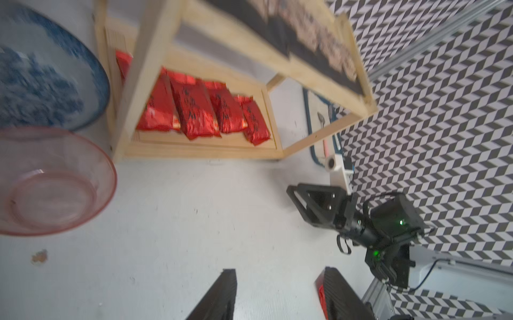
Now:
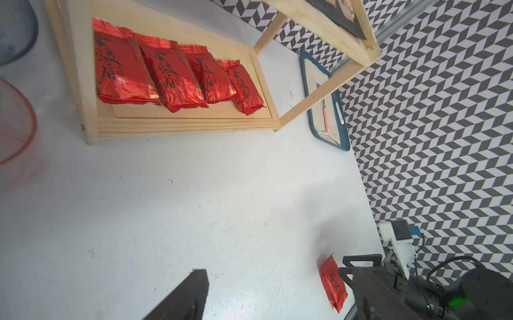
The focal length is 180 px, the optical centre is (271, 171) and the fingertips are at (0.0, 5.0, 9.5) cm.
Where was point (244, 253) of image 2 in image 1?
[254, 275]
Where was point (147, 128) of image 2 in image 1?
[166, 152]
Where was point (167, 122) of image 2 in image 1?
[184, 148]
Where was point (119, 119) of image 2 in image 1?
[143, 144]
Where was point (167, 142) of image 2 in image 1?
[182, 165]
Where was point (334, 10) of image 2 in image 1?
[340, 76]
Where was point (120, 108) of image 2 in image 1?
[146, 134]
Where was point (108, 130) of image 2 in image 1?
[134, 152]
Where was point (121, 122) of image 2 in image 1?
[146, 147]
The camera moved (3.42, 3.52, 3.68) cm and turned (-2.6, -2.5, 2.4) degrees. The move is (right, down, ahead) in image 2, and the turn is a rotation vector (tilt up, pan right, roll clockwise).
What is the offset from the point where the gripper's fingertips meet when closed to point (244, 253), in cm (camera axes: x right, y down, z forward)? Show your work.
Same point in image 1: (254, 275)
Lens distortion: small
With the camera's turn undone = (254, 275) rotated by (2.6, 2.5, -2.4) degrees = (266, 265)
Disparity in x = 266 - 244 = 22 px
Pixels from centre = 266 - 271 = -5 px
Depth = (focal length * move right - pixels from centre * move ahead) / disparity = (180 * 3.42 - (-5) * 3.68) / 22 = (615.6 - (-18.4)) / 22 = 634 / 22 = 28.8 cm
Right of the camera ≈ -4.4 cm
Down from the camera ≈ 12.3 cm
From the fingertips = (right, down, depth) - fingertips = (-4.4, 12.3, 28.8) - (0.0, 5.0, 9.5) = (-4.4, 7.3, 19.3) cm
Would closing now pinch that exact spot? no
